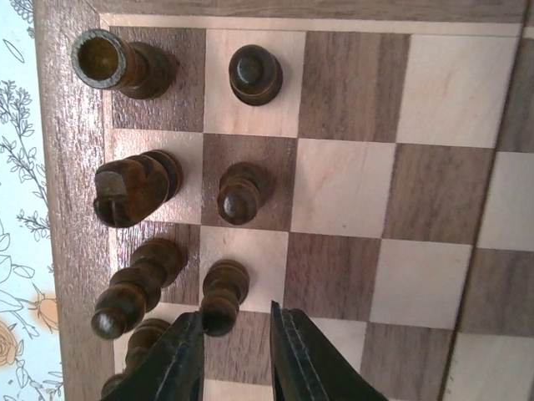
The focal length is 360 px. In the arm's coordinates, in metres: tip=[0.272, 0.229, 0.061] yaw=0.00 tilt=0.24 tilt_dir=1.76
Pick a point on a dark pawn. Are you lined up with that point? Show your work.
Dark pawn: pixel (224, 292)
Where the gripper would land: (247, 299)
Error right in the image ≈ -0.007 m
Error up in the image ≈ 0.006 m
Image right, in the arm's axes = (cos(yaw), sin(yaw)) = (cos(0.00), sin(0.00)) = (1.000, 0.000)
Image up, in the arm's axes = (-sin(yaw), cos(yaw)) = (0.000, 1.000)
Move = error right × image right + error up × image up = -0.007 × (1.000, 0.000) + 0.006 × (0.000, 1.000) = (-0.007, 0.006) m
New position = tip + move = (0.272, 0.229) + (-0.007, 0.006) = (0.265, 0.235) m
Distance to move = √((-0.007)² + 0.006²) = 0.009 m
Lined up (within 0.02 m)? 0.009 < 0.02, so yes
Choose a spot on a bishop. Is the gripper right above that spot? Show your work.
Bishop: pixel (128, 292)
Where the gripper would land: (247, 299)
Error right in the image ≈ -0.030 m
Error up in the image ≈ 0.012 m
Image right, in the arm's axes = (cos(yaw), sin(yaw)) = (cos(0.00), sin(0.00)) = (1.000, 0.000)
Image up, in the arm's axes = (-sin(yaw), cos(yaw)) = (0.000, 1.000)
Move = error right × image right + error up × image up = -0.030 × (1.000, 0.000) + 0.012 × (0.000, 1.000) = (-0.030, 0.012) m
New position = tip + move = (0.272, 0.229) + (-0.030, 0.012) = (0.242, 0.241) m
Distance to move = √((-0.030)² + 0.012²) = 0.032 m
Lined up (within 0.02 m)? 0.032 ≥ 0.02, so no
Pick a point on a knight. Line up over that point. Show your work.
Knight: pixel (128, 188)
Where the gripper would land: (247, 299)
Error right in the image ≈ -0.027 m
Error up in the image ≈ 0.040 m
Image right, in the arm's axes = (cos(yaw), sin(yaw)) = (cos(0.00), sin(0.00)) = (1.000, 0.000)
Image up, in the arm's axes = (-sin(yaw), cos(yaw)) = (0.000, 1.000)
Move = error right × image right + error up × image up = -0.027 × (1.000, 0.000) + 0.040 × (0.000, 1.000) = (-0.027, 0.040) m
New position = tip + move = (0.272, 0.229) + (-0.027, 0.040) = (0.245, 0.269) m
Distance to move = √((-0.027)² + 0.040²) = 0.048 m
Lined up to begin with (within 0.02 m)? 0.048 ≥ 0.02, so no
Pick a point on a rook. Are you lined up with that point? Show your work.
Rook: pixel (111, 63)
Where the gripper would land: (247, 299)
Error right in the image ≈ -0.031 m
Error up in the image ≈ 0.069 m
Image right, in the arm's axes = (cos(yaw), sin(yaw)) = (cos(0.00), sin(0.00)) = (1.000, 0.000)
Image up, in the arm's axes = (-sin(yaw), cos(yaw)) = (0.000, 1.000)
Move = error right × image right + error up × image up = -0.031 × (1.000, 0.000) + 0.069 × (0.000, 1.000) = (-0.031, 0.069) m
New position = tip + move = (0.272, 0.229) + (-0.031, 0.069) = (0.241, 0.298) m
Distance to move = √((-0.031)² + 0.069²) = 0.076 m
Lined up (within 0.02 m)? 0.076 ≥ 0.02, so no
